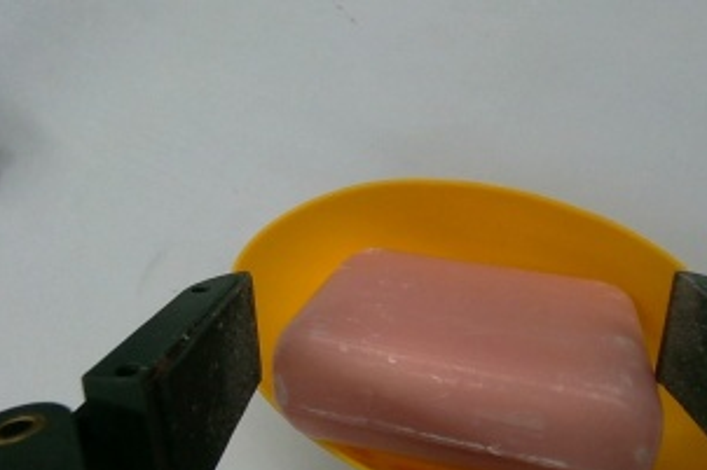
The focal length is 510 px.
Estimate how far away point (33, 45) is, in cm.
30.3
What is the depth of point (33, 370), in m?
0.207
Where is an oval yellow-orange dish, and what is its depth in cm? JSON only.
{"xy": [467, 220], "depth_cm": 14.1}
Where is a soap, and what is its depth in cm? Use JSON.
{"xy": [469, 365], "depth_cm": 8.3}
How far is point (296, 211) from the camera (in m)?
0.142
